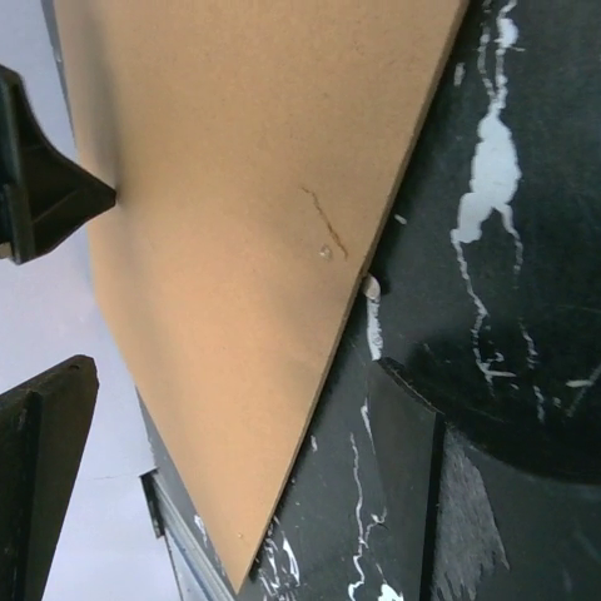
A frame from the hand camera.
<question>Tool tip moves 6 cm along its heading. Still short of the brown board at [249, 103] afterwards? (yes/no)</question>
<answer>Yes</answer>
